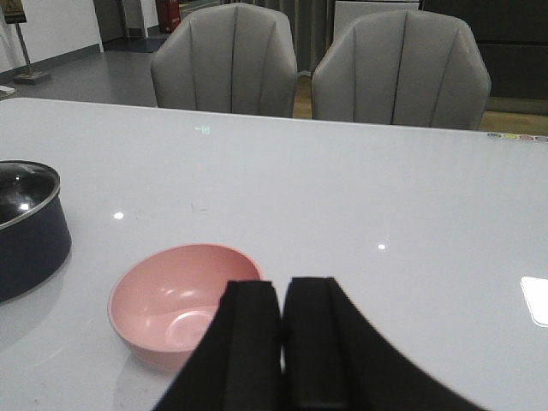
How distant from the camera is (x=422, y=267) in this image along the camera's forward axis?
48.5 centimetres

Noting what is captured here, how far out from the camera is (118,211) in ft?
1.950

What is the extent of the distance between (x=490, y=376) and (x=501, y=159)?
1.543 ft

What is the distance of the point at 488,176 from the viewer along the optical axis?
2.215 feet

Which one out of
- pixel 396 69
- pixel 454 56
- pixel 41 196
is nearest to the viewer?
pixel 41 196

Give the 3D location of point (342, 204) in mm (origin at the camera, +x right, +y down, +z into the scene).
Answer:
(102, 12, 608)

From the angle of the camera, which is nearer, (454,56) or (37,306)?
(37,306)

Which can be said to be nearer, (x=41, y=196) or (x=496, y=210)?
(x=41, y=196)

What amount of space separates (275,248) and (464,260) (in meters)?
0.222

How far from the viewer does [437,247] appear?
516 mm

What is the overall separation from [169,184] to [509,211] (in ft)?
1.626

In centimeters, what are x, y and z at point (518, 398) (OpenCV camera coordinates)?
(20.0, 16.4, 34.3)

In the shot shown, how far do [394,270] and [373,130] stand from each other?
0.435m

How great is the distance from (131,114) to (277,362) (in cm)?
93.9

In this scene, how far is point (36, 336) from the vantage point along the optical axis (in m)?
0.401

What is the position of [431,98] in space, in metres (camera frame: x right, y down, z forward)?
(0.457, -0.279, 1.214)

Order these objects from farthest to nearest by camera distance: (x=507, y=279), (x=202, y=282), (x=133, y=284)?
1. (x=507, y=279)
2. (x=202, y=282)
3. (x=133, y=284)

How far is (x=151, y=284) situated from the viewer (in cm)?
40.2

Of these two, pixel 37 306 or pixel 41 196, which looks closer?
pixel 37 306

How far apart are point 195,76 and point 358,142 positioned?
2.615 feet

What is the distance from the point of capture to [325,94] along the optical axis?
1219 mm

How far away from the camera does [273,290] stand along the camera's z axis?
0.105 metres

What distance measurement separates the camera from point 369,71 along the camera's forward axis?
1254 millimetres
